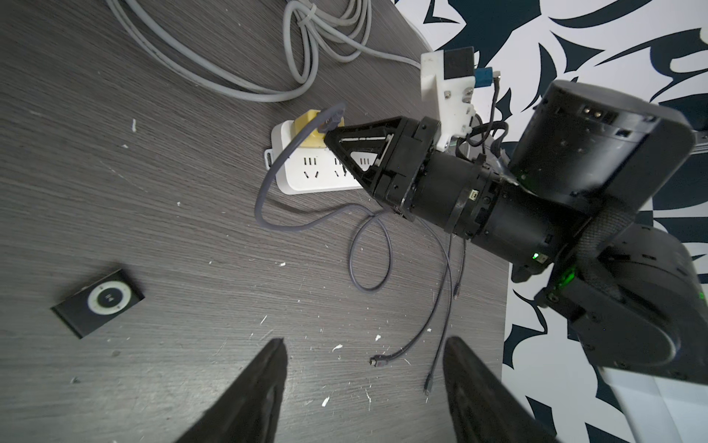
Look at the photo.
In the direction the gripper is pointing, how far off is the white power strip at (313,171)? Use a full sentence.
The remaining forward travel before the fingers are even with the white power strip at (313,171) is 0.209 metres.
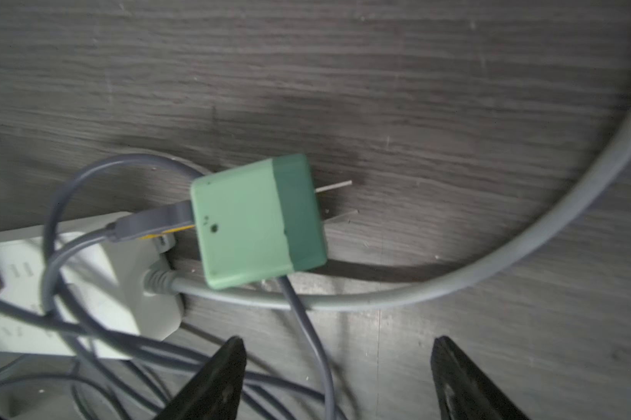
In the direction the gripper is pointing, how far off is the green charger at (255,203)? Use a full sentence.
The remaining forward travel before the fingers are even with the green charger at (255,203) is 0.024 metres.
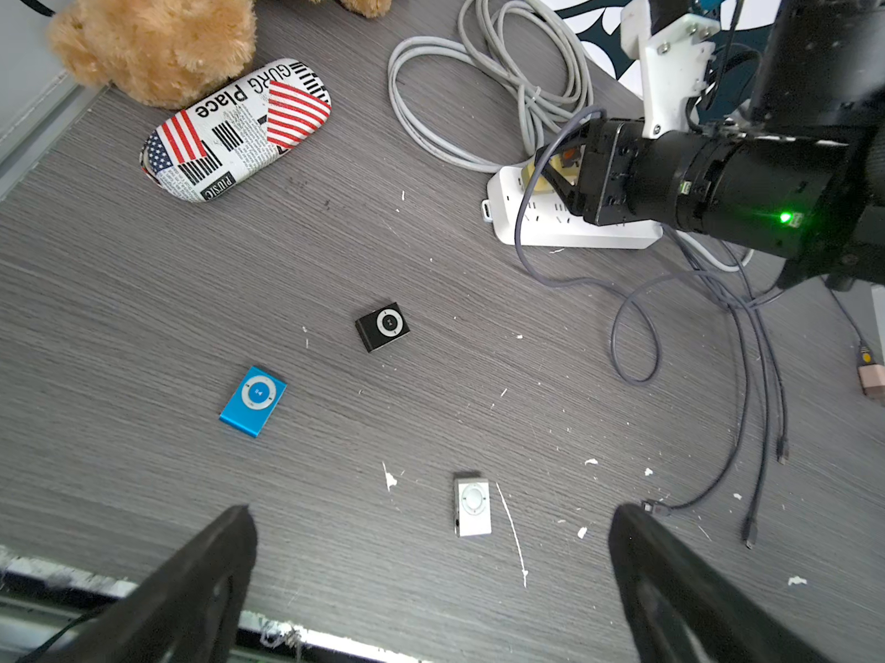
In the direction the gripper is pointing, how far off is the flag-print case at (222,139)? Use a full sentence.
The remaining forward travel before the fingers are even with the flag-print case at (222,139) is 0.247 metres.
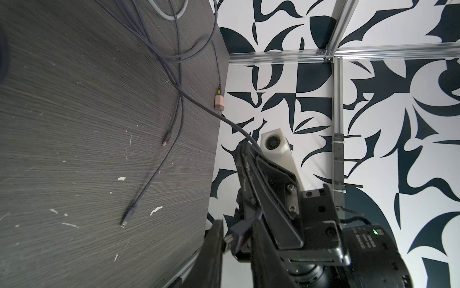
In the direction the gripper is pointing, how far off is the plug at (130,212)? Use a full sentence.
The remaining forward travel before the fingers are even with the plug at (130,212) is 0.127 metres.
